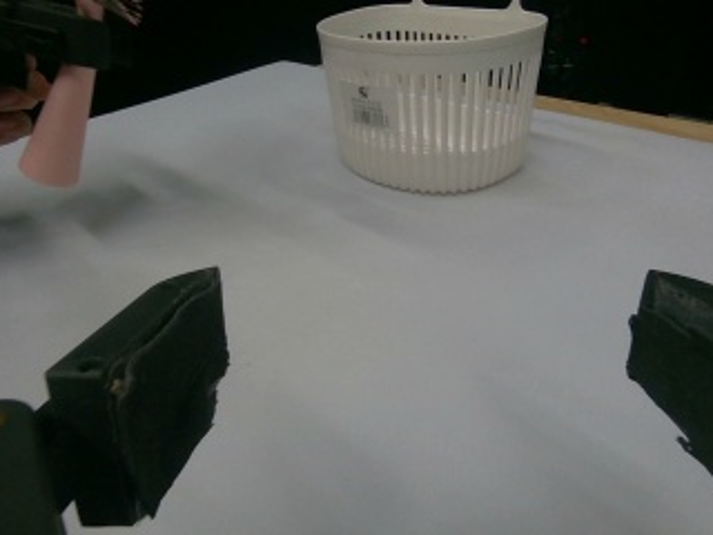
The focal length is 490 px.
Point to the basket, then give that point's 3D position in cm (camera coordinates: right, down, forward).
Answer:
(431, 94), at (4.5, -10.4, 29.0)

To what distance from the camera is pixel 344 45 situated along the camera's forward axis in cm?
30.3

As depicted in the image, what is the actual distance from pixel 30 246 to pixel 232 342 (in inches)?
7.60

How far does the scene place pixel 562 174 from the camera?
34.4 cm

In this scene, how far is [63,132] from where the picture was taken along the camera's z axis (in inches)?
10.87

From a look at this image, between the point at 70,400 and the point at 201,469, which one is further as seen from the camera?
the point at 201,469

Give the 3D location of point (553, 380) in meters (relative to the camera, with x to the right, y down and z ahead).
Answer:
(0.083, 0.047, 0.199)

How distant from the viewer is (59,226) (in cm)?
35.4

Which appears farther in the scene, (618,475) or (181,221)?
(181,221)

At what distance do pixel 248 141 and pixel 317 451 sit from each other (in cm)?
33.4

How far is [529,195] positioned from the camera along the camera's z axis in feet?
1.068

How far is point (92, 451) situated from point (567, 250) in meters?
0.260

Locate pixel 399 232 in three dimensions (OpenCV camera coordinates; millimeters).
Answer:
(27, -22, 302)

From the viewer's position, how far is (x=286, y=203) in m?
0.346

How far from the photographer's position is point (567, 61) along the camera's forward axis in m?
1.765

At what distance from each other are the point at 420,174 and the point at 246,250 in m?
0.125

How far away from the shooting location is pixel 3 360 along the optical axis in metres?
0.245

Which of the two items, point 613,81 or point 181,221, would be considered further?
point 613,81
